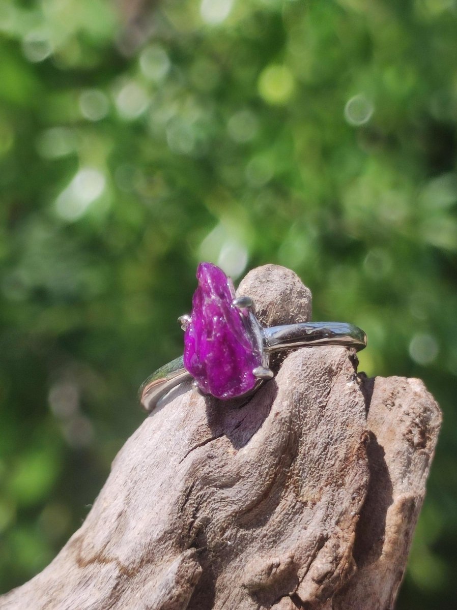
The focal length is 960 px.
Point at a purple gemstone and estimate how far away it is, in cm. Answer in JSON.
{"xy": [219, 338], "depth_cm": 7.8}
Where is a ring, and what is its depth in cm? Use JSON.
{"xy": [234, 342], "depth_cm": 7.8}
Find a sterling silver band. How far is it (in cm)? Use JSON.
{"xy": [269, 345], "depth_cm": 8.0}
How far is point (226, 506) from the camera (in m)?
0.076
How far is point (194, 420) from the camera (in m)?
0.080
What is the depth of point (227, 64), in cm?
11.9
